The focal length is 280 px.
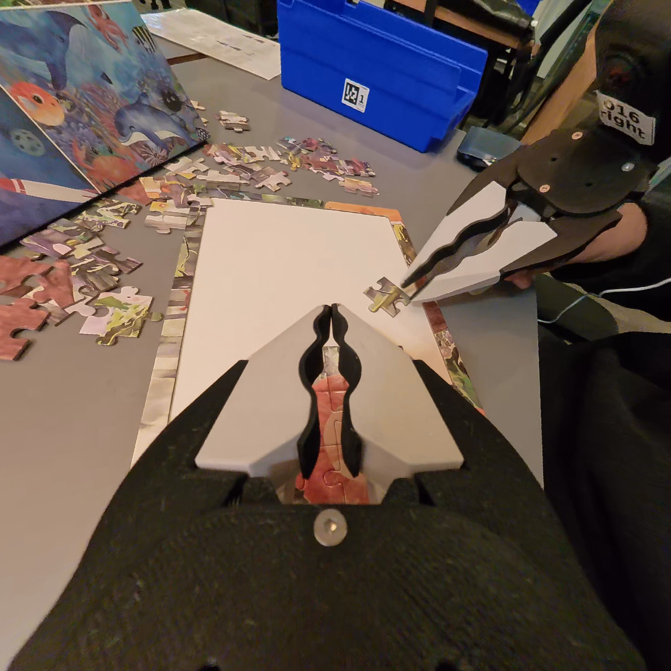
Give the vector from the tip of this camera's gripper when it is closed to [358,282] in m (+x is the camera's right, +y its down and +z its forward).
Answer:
(0.020, -0.033, 0.100)

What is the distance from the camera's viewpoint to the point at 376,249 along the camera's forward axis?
11.16 inches

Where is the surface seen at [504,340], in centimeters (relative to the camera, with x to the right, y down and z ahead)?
(15.0, 0.5, 25.0)

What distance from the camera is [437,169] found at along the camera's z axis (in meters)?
0.422

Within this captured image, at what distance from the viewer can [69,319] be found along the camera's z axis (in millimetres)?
179

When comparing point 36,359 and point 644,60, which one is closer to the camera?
point 644,60

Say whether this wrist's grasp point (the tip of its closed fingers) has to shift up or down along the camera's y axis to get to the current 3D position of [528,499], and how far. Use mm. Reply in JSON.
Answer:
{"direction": "down", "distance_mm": 48}

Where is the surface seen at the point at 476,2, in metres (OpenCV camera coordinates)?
(0.537, -1.266, 1.070)

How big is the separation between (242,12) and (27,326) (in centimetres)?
235.2

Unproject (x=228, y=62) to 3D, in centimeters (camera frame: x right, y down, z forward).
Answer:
(-18.2, -46.3, 47.7)

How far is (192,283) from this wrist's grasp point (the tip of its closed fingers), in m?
0.127

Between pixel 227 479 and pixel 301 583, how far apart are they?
0.026m

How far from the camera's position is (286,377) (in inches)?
3.48

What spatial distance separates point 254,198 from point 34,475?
264 millimetres

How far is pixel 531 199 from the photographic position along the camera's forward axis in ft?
0.671

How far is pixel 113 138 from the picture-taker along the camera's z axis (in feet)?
0.805

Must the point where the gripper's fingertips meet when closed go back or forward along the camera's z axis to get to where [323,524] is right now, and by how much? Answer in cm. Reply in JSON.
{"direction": "back", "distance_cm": 10.1}

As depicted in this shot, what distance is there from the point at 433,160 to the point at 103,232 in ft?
1.447

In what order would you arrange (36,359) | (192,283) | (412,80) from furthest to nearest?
(412,80)
(192,283)
(36,359)

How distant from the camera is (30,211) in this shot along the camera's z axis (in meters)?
0.202

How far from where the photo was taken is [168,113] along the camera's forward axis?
28.6cm

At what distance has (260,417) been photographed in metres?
0.075

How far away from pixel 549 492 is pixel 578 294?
0.354 m

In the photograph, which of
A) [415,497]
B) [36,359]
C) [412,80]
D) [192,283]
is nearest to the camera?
[415,497]

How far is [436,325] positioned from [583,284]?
6.34 inches

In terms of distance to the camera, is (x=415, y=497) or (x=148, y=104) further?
(x=148, y=104)

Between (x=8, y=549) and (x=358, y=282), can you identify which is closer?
(x=8, y=549)
